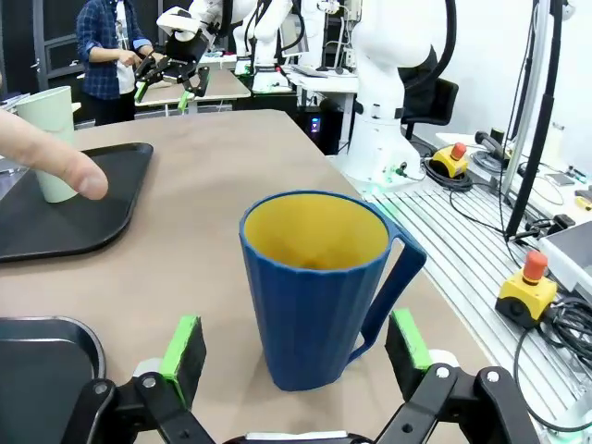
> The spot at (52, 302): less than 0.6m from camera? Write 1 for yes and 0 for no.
1
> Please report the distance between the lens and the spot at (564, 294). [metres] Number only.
0.474
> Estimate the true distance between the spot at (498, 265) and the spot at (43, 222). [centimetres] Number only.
74.0
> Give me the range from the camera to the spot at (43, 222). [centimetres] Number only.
34.9
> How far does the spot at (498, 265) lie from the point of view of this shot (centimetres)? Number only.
54.9
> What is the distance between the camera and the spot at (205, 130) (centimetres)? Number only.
67.4
